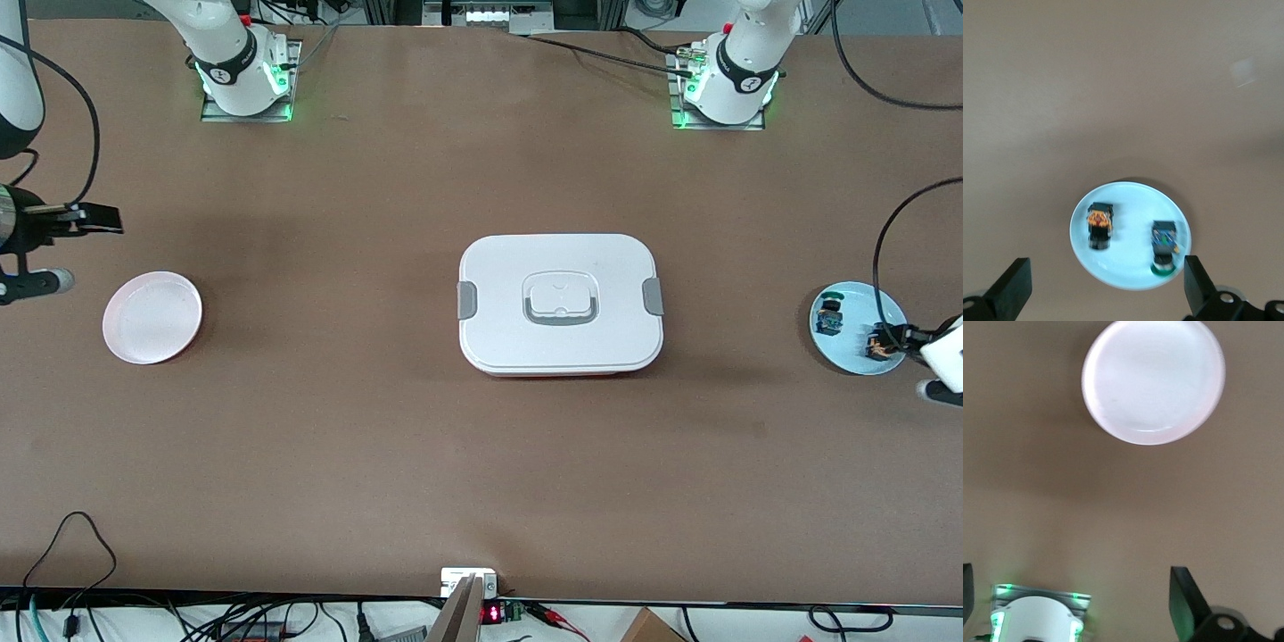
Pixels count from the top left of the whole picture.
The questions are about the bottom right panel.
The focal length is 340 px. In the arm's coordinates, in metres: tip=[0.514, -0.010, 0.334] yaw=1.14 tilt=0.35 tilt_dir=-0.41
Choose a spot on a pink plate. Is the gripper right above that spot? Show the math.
Pink plate: at (1153, 376)
Going straight down, the gripper lands at: (1083, 389)
Error right in the picture: about 0.094 m
Error up in the picture: about 0.013 m
Picture right, in the arm's axes = (cos(yaw), sin(yaw)) = (cos(1.14), sin(1.14)) = (0.418, 0.909)
Picture up, in the arm's axes = (-sin(yaw), cos(yaw)) = (-0.909, 0.418)
Move = error right * picture right + error up * picture up = 0.094 * (0.418, 0.909) + 0.013 * (-0.909, 0.418) = (0.027, 0.091) m
Target = tip + move = (0.514, -0.010) + (0.027, 0.091) = (0.541, 0.081) m
Distance to move = sqrt(0.027^2 + 0.091^2) = 0.095 m
Lined up (within 0.02 m)? 0.095 >= 0.02, so no
